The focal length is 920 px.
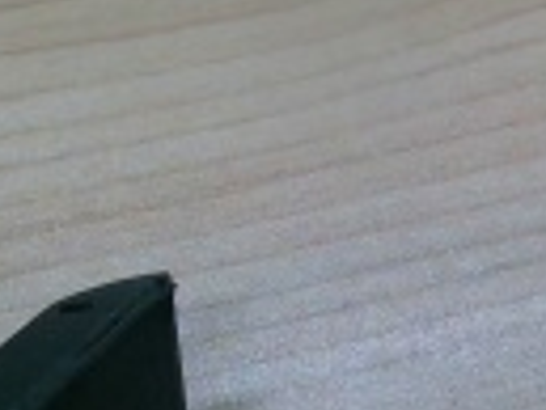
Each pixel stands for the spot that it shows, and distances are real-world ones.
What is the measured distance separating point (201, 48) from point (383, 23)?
0.03 m

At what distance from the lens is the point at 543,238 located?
11.2 centimetres

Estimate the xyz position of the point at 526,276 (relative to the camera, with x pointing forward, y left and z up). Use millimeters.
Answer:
(110, -31, -9)

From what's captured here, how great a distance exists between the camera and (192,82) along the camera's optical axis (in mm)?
135

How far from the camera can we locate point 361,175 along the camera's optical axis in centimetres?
12.2

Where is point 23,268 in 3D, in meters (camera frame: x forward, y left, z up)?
(0.123, 0.030, -0.008)

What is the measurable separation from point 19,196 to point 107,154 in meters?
0.01

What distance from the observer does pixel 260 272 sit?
0.12 metres

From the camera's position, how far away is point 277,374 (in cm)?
10.9

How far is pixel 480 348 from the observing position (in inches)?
4.17

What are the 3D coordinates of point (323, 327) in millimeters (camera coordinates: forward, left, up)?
(111, -6, -15)

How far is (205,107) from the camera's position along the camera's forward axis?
0.433ft

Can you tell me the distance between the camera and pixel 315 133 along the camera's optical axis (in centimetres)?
12.7

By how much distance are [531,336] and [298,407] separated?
0.094 ft

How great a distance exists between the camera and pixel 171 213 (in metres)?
0.12
